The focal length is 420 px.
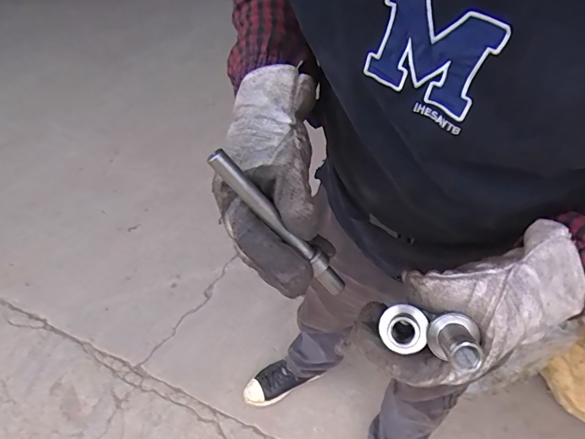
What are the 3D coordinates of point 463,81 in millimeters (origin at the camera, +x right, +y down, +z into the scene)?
(103, -83, 259)

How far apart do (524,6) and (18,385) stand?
1.672m

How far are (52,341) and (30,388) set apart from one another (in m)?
0.169

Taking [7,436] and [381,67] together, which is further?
[7,436]

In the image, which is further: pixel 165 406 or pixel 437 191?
pixel 165 406

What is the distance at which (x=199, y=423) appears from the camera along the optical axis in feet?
4.077

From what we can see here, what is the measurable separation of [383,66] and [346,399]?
47.51 inches

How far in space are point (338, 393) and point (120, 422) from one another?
67.1 centimetres

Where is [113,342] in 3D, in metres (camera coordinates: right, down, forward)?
(-0.627, 0.430, 1.457)

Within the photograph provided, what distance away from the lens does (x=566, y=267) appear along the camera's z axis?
1.021 feet

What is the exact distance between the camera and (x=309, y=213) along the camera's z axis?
0.302 metres

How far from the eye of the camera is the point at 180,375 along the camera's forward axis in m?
1.363

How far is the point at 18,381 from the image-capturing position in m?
1.373

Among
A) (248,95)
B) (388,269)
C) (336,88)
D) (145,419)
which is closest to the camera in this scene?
(336,88)

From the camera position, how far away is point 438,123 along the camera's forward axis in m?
0.288

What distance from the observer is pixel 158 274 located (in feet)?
5.528

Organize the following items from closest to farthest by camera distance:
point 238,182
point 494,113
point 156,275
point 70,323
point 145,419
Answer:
point 494,113, point 238,182, point 145,419, point 70,323, point 156,275

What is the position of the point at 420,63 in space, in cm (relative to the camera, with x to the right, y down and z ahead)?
(8.0, -9.8, 26.8)

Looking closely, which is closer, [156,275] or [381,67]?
[381,67]

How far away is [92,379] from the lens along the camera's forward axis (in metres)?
1.361

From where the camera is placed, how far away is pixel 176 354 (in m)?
1.417

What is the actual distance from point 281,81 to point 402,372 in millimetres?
242

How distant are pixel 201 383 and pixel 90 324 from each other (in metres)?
0.488
